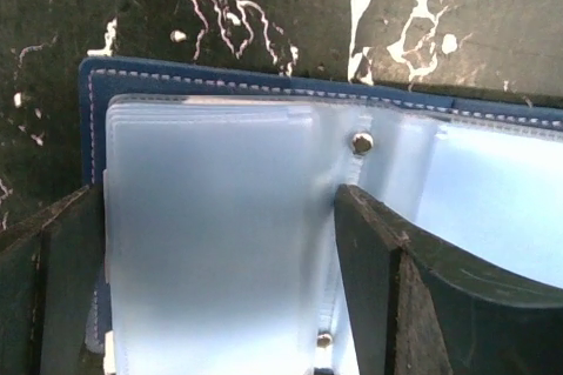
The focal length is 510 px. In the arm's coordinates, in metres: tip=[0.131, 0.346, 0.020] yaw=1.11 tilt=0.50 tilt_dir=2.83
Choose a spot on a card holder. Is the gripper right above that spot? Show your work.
Card holder: pixel (228, 167)
Spot straight below the gripper: (218, 197)
Gap right in the image: about 0.004 m
Gap up in the image: about 0.012 m
Image right, in the arm's axes = (cos(yaw), sin(yaw)) = (cos(1.11), sin(1.11)) = (0.445, 0.896)
Image up, in the arm's axes = (-sin(yaw), cos(yaw)) = (-0.896, 0.445)
Move = gap right * image right + gap up * image up = 0.004 * (0.445, 0.896) + 0.012 * (-0.896, 0.445) = (-0.009, 0.009) m
Goal = tip + move = (0.131, 0.346) + (-0.009, 0.009) = (0.122, 0.355) m
Length of the move = sqrt((-0.009)^2 + 0.009^2) = 0.013 m
Lined up (within 0.02 m)? 0.013 < 0.02, so yes
